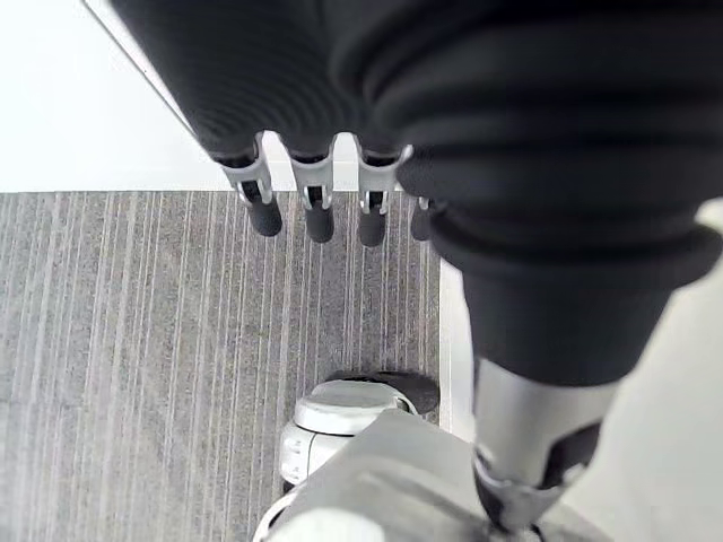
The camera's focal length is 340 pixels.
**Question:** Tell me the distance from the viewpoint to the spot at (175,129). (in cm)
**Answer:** 45.9 centimetres.

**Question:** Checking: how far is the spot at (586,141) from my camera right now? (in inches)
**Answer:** 1.8 inches.

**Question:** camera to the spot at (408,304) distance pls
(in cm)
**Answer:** 59.5 centimetres.

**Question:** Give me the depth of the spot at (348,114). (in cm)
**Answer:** 8.0 centimetres.

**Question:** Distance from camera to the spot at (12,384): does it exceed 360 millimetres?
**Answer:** Yes.

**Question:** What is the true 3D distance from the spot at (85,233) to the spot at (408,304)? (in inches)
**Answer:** 24.5 inches.

